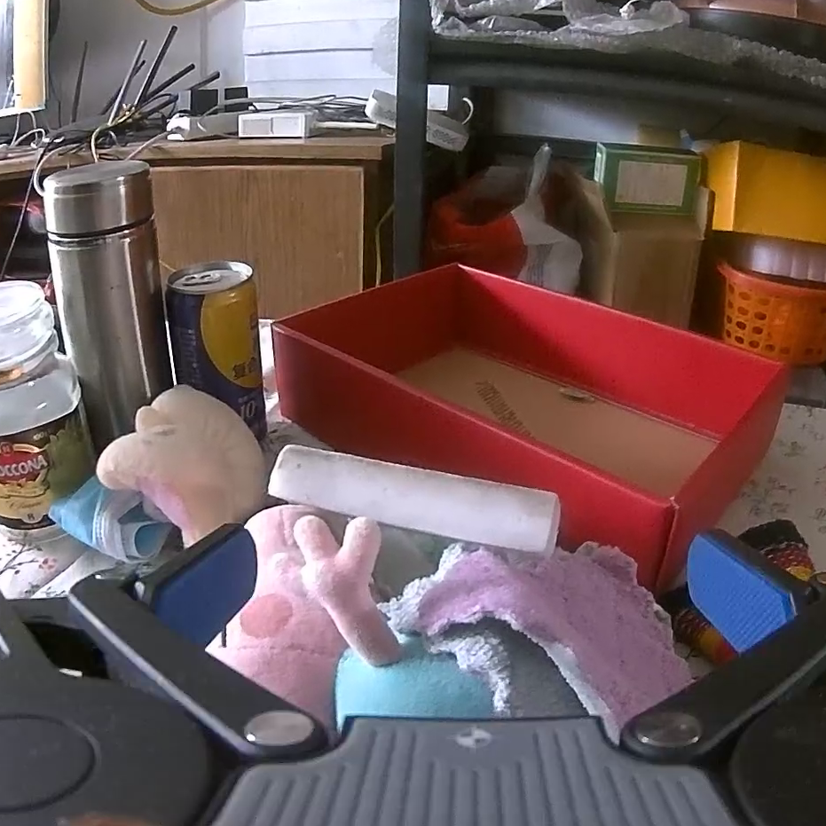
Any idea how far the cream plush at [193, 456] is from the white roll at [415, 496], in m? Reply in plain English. Between the cream plush at [193, 456] and the white roll at [415, 496], the distance is 0.126 m.
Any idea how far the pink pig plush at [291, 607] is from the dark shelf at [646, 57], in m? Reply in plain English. Between the pink pig plush at [291, 607] and the dark shelf at [646, 57], the distance is 0.631 m.
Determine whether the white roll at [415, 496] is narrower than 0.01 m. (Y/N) N
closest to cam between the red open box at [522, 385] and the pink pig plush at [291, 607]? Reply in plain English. Comparing how far the red open box at [522, 385] and the pink pig plush at [291, 607] are from the camera, the nearer is the pink pig plush.
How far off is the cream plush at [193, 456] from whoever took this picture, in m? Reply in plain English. The cream plush at [193, 456] lies at roughly 0.278 m from the camera.
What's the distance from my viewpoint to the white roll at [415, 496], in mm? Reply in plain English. The estimated depth of the white roll at [415, 496] from the camera is 210 mm.
